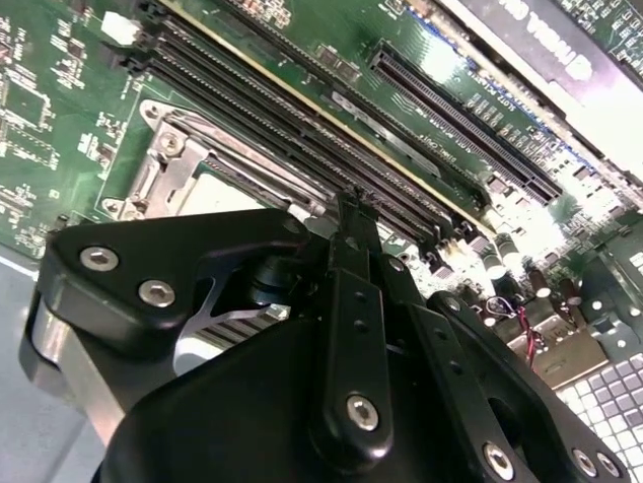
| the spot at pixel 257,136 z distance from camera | 6 inches |
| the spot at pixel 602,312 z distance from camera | 7 inches |
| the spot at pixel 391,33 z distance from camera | 5 inches |
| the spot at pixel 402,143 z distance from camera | 6 inches |
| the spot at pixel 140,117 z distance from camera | 6 inches |
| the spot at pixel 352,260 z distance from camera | 5 inches |
